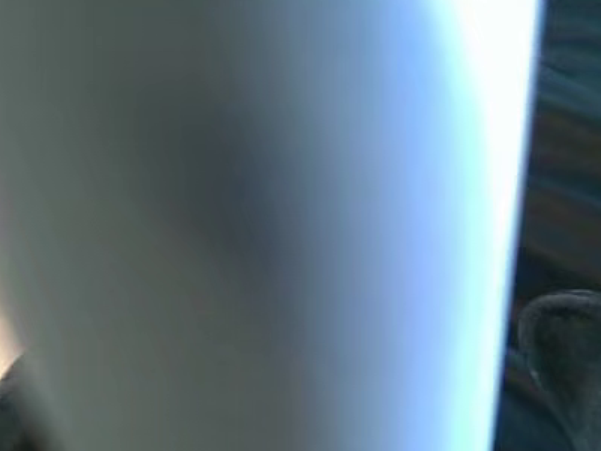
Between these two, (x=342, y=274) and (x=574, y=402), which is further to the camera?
(x=574, y=402)

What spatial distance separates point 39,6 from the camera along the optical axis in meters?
0.041

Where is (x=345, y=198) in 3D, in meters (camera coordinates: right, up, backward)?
(0.003, 0.002, -0.045)

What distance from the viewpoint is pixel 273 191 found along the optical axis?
0.145 ft

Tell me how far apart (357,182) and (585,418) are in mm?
56

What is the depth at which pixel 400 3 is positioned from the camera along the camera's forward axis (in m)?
0.041

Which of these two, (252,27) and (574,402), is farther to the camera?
(574,402)

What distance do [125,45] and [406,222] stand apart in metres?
0.024

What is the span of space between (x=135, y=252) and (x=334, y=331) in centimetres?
1.8

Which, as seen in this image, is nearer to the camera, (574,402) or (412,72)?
(412,72)

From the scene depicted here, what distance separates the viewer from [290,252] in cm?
4.6

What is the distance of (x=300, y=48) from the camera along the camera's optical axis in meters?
0.041

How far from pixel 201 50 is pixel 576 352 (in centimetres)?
6.6

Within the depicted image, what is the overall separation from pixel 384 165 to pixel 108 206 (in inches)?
0.82

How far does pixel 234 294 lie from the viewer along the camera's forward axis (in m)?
0.048

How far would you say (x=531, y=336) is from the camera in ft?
0.322

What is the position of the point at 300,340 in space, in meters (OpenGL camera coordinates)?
(0.000, -0.010, -0.051)

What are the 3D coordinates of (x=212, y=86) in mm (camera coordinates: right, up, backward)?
(-6, 9, -41)

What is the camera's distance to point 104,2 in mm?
39

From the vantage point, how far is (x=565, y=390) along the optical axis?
8.5 centimetres
